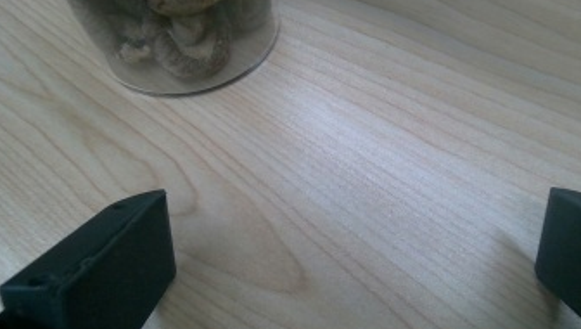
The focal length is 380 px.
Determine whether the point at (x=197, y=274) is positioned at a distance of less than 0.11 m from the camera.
yes
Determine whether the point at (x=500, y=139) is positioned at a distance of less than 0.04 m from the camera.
no
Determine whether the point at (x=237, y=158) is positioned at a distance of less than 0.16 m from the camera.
yes
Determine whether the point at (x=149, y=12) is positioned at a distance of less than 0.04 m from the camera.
no
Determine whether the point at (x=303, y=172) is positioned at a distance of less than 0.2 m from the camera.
yes
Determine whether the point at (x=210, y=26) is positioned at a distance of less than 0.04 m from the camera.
no
